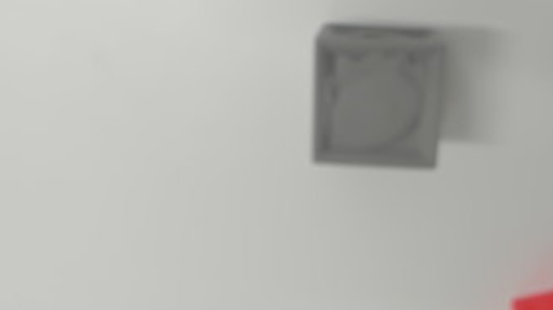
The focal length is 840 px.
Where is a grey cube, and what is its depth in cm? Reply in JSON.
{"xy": [378, 92], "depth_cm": 34.9}
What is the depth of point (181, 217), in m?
0.42
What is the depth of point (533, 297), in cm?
42.6
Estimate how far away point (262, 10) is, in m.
0.39
